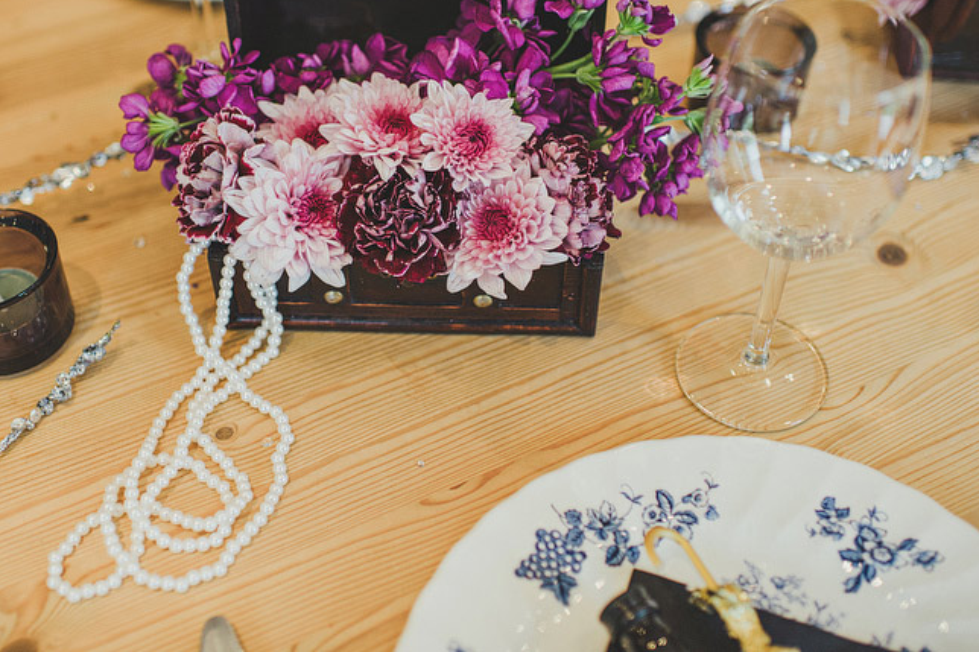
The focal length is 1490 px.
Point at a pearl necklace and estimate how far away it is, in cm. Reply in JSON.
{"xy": [181, 459], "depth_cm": 73.0}
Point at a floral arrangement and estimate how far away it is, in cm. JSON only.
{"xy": [426, 143], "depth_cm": 71.2}
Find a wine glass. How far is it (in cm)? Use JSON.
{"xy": [801, 181], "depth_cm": 71.1}
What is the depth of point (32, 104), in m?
0.94
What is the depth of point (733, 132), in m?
0.68
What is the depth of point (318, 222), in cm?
71.5
